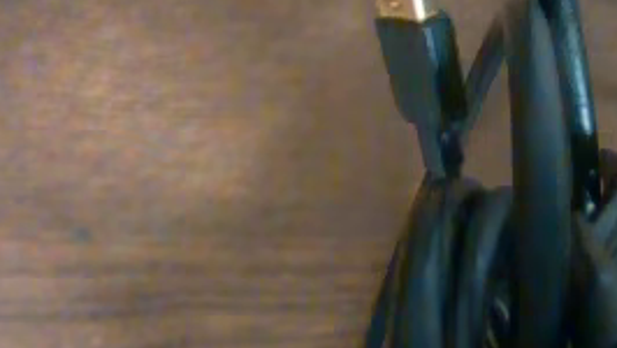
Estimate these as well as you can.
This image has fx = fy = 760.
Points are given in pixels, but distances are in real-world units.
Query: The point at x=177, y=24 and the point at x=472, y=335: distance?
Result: Straight line: 124 millimeters.
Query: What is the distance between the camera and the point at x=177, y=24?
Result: Somewhere near 187 millimeters.
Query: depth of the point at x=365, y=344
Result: I'd estimate 191 millimeters.
